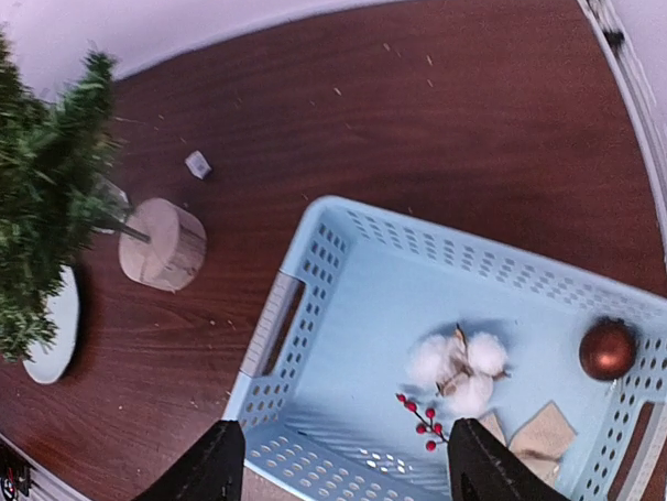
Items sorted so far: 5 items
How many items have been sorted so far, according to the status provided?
5 items
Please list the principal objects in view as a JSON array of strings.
["light blue basket", "cotton sprig", "red berry twig", "dark red ball", "beige folded item", "miniature green tree", "white plate", "small white cube", "dark table", "black gripper fingers"]
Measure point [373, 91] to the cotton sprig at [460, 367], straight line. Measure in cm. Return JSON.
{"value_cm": 29.8}
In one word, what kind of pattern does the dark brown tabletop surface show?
Woodgrain
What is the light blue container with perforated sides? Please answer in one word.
Basket
